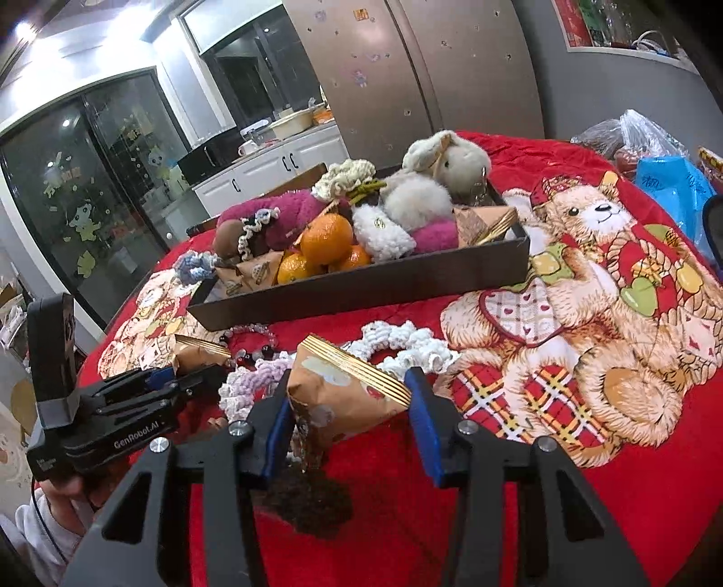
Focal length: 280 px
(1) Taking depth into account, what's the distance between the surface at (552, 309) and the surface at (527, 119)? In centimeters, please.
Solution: Around 115.6 cm.
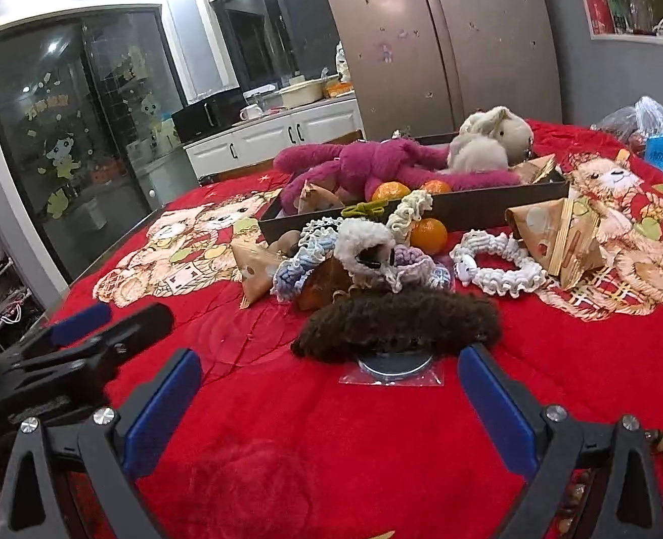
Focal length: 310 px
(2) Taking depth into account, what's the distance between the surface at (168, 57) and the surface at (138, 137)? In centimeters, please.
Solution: Around 80.1 cm.
